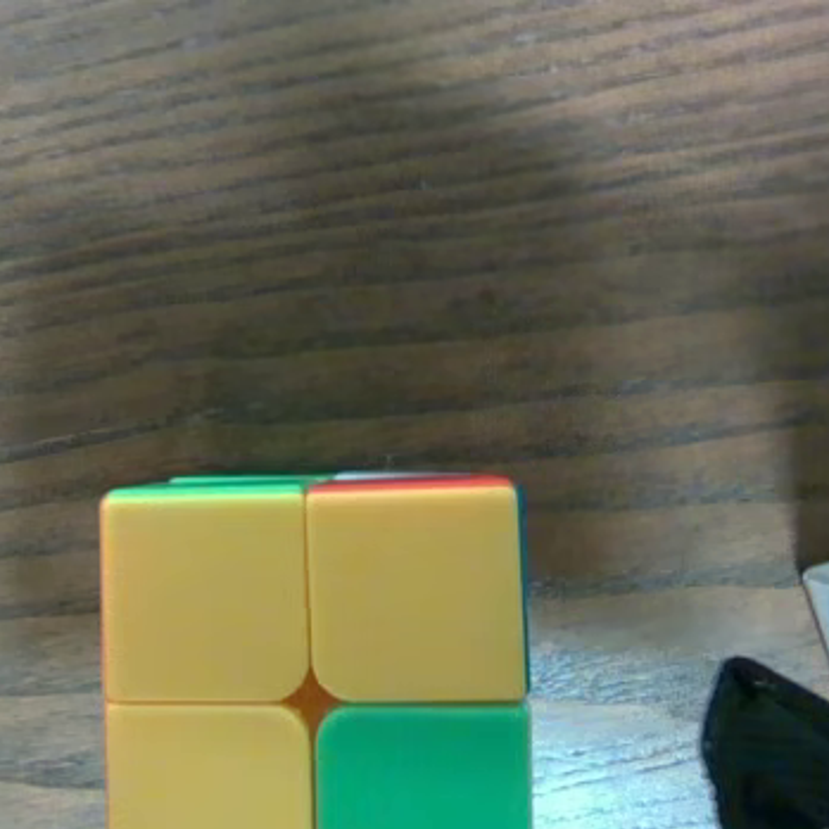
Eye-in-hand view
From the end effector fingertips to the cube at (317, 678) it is 0.010 m.
